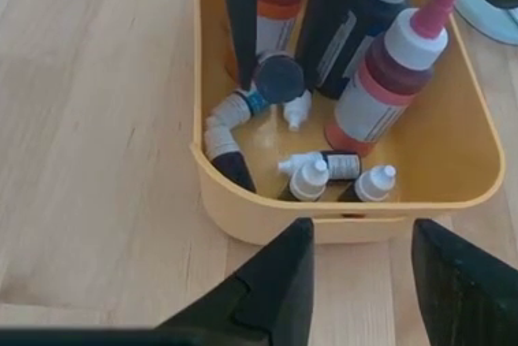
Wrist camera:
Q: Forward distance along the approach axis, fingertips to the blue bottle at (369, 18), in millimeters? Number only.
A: 161
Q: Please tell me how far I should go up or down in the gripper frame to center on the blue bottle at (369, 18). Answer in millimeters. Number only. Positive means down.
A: -52
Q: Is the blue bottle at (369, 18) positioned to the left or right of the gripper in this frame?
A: right
